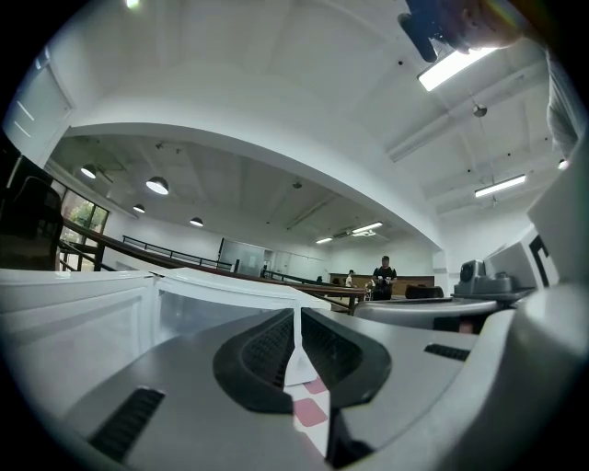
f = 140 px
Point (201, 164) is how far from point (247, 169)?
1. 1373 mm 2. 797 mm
1
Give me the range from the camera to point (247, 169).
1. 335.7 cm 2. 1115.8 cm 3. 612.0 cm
1
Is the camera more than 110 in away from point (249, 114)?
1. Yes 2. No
2
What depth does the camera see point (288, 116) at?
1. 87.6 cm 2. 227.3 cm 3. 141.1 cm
3
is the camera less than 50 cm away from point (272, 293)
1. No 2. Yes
2
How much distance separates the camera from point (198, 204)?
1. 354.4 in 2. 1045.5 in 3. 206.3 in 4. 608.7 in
3
